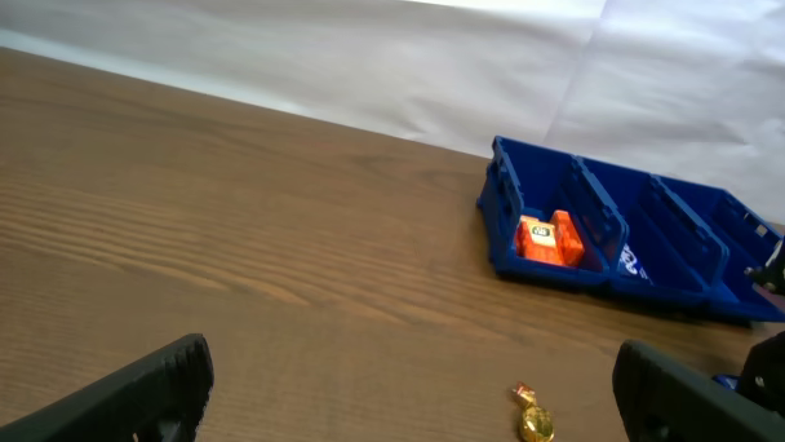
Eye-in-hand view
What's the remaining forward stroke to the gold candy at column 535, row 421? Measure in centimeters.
11.1 centimeters.
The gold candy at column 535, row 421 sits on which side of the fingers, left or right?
Right.
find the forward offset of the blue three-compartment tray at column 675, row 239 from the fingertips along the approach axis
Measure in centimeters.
31.2 centimeters.
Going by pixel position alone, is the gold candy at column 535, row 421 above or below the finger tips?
Below.
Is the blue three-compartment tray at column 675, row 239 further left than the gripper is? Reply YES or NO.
NO.
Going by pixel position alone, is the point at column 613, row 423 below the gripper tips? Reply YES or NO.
YES.
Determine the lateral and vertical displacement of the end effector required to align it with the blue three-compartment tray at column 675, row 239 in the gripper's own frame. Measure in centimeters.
25.7 centimeters right and 14.2 centimeters down.
